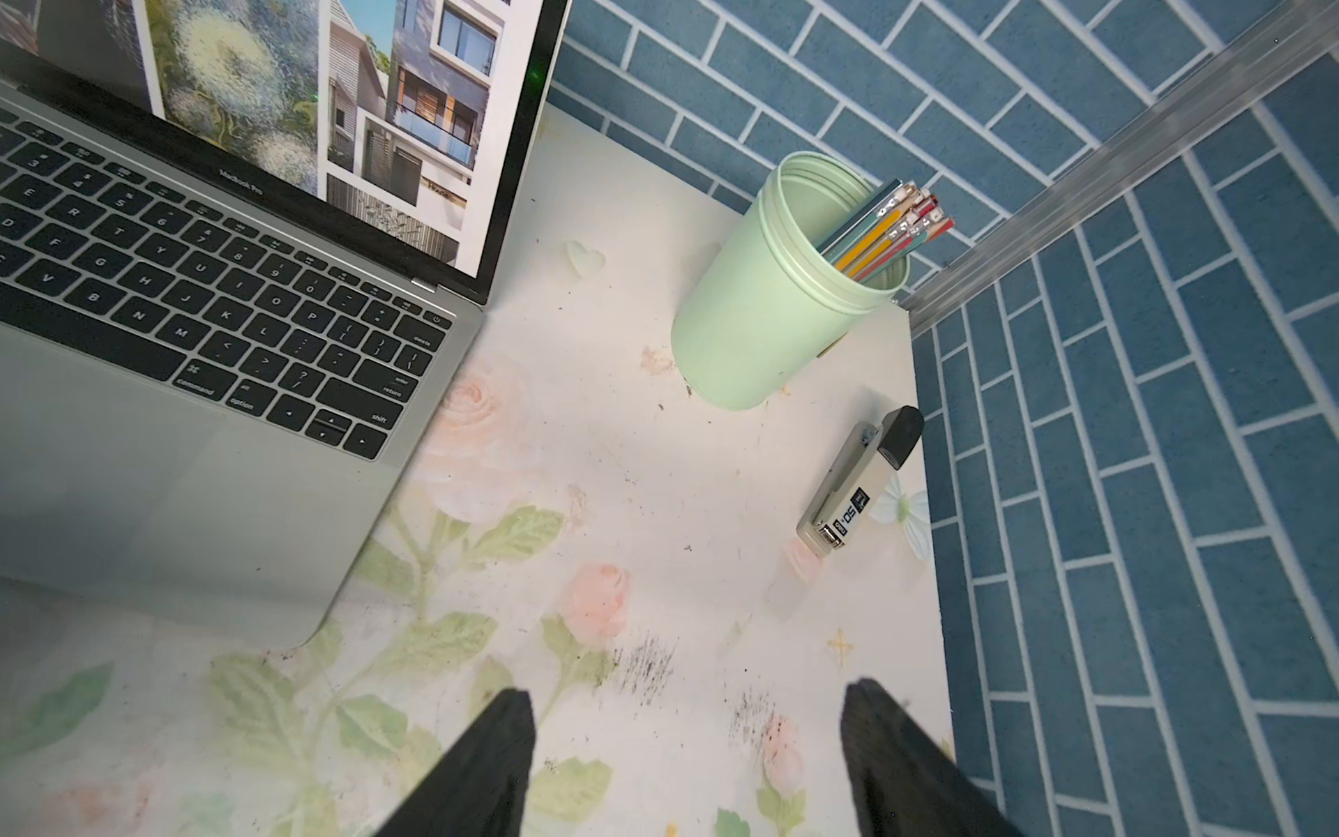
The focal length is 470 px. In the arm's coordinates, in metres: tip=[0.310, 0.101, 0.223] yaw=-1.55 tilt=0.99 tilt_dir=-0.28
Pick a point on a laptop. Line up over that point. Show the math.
Laptop: pixel (262, 164)
Where the gripper would land: (525, 691)
Offset right in the picture ≈ -0.200 m
Offset up in the picture ≈ 0.266 m
Picture right, in the arm's axes = (cos(yaw), sin(yaw)) = (cos(-1.55), sin(-1.55)) = (0.021, -1.000)
Picture up, in the arm's axes = (-sin(yaw), cos(yaw)) = (1.000, 0.021)
Move = offset right * picture right + offset up * picture up = -0.200 * (0.021, -1.000) + 0.266 * (1.000, 0.021) = (0.262, 0.206) m
New position = tip + move = (0.310, 0.101) + (0.262, 0.206) = (0.572, 0.307) m
Distance to move = sqrt(0.262^2 + 0.206^2) = 0.333 m
Lined up before moving (within 0.02 m)? 0.333 >= 0.02, so no
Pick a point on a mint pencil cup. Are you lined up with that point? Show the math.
Mint pencil cup: pixel (769, 306)
Where the gripper would land: (525, 691)
Offset right in the picture ≈ 0.112 m
Offset up in the picture ≈ 0.216 m
Picture right, in the arm's axes = (cos(yaw), sin(yaw)) = (cos(-1.55), sin(-1.55)) = (0.021, -1.000)
Picture up, in the arm's axes = (-sin(yaw), cos(yaw)) = (1.000, 0.021)
Move = offset right * picture right + offset up * picture up = 0.112 * (0.021, -1.000) + 0.216 * (1.000, 0.021) = (0.218, -0.107) m
New position = tip + move = (0.310, 0.101) + (0.218, -0.107) = (0.528, -0.006) m
Distance to move = sqrt(0.218^2 + (-0.107)^2) = 0.243 m
Lined up (within 0.02 m)? 0.243 >= 0.02, so no
